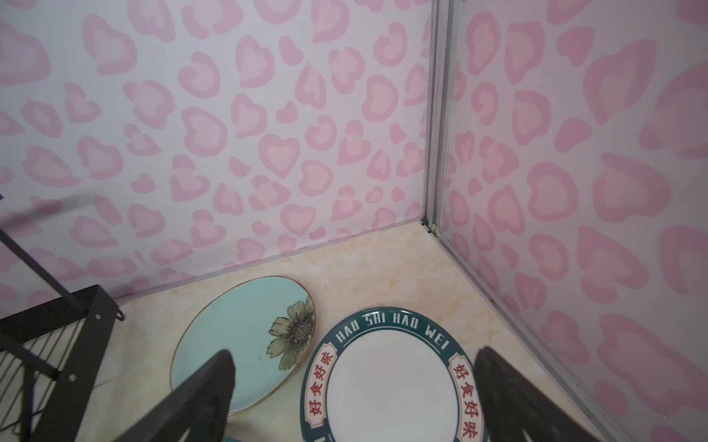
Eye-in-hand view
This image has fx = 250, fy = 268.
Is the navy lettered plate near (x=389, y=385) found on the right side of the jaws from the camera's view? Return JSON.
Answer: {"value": true}
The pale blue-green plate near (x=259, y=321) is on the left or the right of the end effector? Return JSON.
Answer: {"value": "left"}
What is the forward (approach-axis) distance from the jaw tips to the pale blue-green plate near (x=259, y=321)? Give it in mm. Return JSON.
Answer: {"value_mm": 224}
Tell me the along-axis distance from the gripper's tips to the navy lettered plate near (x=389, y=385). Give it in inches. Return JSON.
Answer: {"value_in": 5.0}
